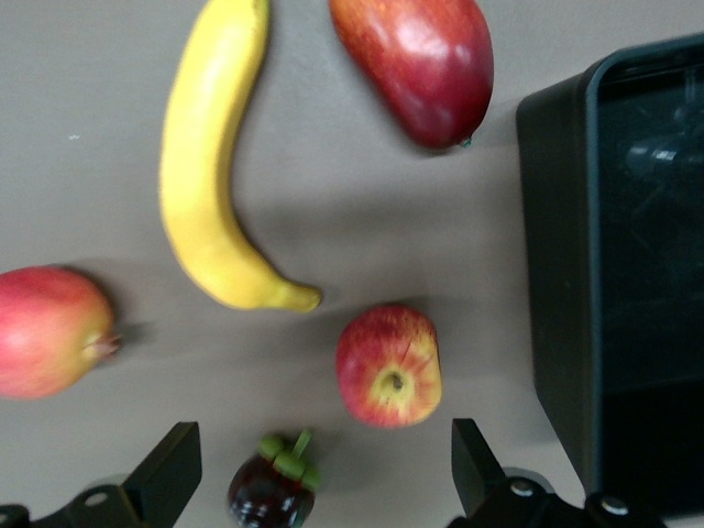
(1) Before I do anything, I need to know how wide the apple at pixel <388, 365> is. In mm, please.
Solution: Probably around 59 mm.
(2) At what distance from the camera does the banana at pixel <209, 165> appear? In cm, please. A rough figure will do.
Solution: Maybe 23 cm.
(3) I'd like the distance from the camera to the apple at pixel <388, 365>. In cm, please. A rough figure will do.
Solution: 24 cm or so.
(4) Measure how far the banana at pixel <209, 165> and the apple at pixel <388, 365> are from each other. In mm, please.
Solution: Just about 149 mm.
